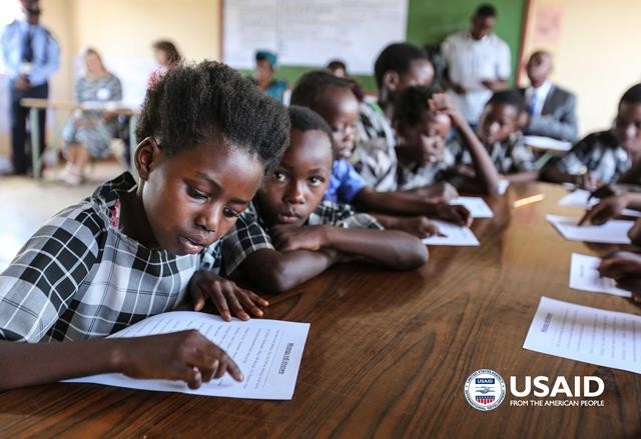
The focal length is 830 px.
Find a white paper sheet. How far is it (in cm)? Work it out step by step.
Pixel: (239, 341)
Edge pixels: (69, 381), (301, 355)
Apparent size = sqrt((301 - 69)^2 + (381 - 355)^2) = 233 px
Real size: about 30.4 cm
Distance = focal length * real size / apparent size = 830 * 30.4 / 233 = 108.3 cm
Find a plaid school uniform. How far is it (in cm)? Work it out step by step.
Pixel: (260, 237)
Edge pixels: (222, 245), (371, 215)
Apparent size = sqrt((371 - 222)^2 + (245 - 215)^2) = 152 px
Real size: about 24.6 cm
Distance = focal length * real size / apparent size = 830 * 24.6 / 152 = 134.3 cm
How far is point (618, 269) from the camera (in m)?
1.35
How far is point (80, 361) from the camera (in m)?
0.97
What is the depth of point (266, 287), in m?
1.26
